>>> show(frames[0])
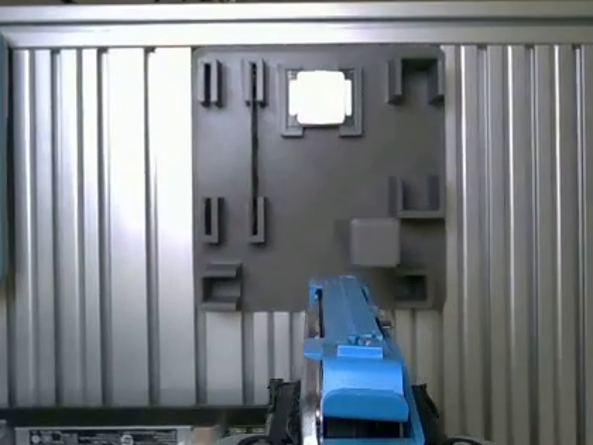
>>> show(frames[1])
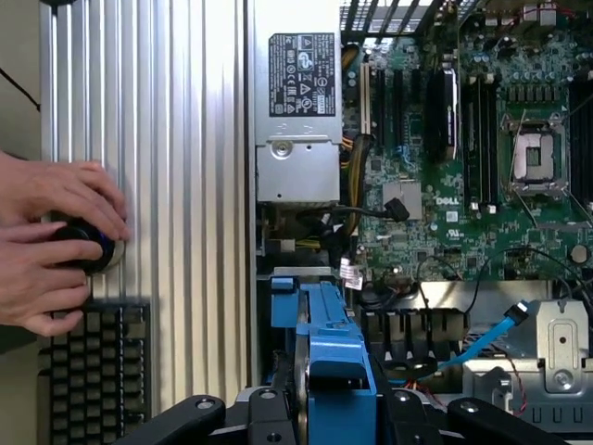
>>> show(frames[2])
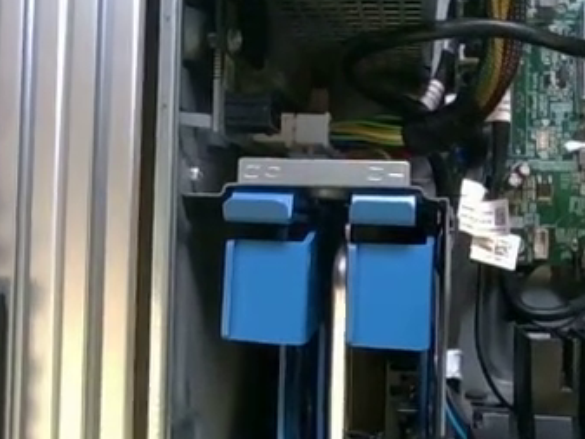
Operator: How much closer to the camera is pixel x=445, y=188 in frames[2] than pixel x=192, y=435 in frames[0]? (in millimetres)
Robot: 160 millimetres
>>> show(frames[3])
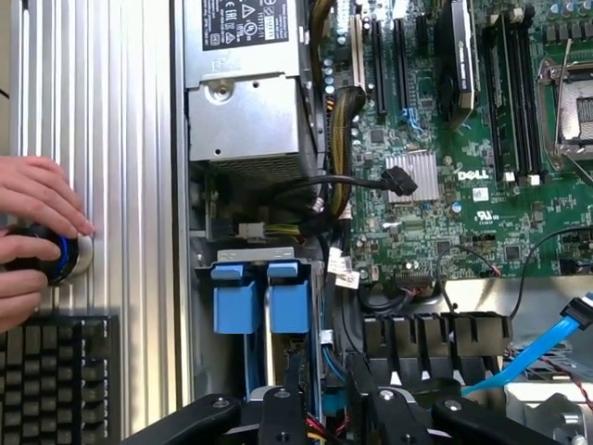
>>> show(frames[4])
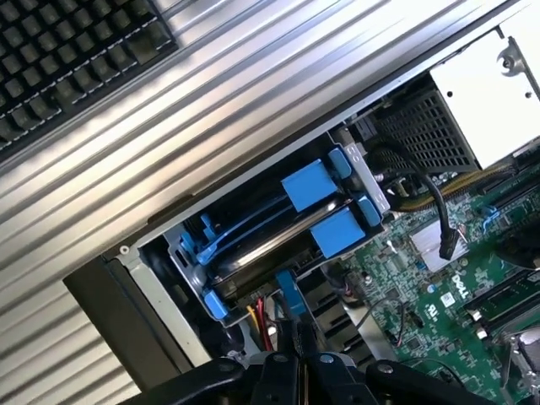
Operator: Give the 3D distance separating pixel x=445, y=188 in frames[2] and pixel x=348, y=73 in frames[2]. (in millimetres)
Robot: 68 millimetres
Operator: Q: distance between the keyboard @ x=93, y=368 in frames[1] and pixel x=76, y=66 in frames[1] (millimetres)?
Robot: 367 millimetres
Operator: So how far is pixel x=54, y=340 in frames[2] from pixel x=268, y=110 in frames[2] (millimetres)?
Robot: 227 millimetres
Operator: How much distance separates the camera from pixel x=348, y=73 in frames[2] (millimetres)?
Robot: 255 millimetres
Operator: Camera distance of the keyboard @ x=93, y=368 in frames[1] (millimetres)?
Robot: 414 millimetres
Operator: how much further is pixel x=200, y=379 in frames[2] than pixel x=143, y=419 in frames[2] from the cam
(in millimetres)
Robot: 31 millimetres
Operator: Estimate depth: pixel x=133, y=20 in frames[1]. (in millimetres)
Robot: 452 millimetres
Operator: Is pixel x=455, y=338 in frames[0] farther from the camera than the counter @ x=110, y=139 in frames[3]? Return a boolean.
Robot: true
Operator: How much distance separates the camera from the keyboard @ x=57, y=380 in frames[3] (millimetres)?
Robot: 349 millimetres
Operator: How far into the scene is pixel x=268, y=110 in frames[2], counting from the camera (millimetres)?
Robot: 194 millimetres
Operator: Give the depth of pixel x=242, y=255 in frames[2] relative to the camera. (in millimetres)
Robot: 178 millimetres
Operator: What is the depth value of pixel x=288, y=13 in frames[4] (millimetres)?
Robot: 337 millimetres
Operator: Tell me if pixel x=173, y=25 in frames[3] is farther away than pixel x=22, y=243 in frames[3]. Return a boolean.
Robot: false
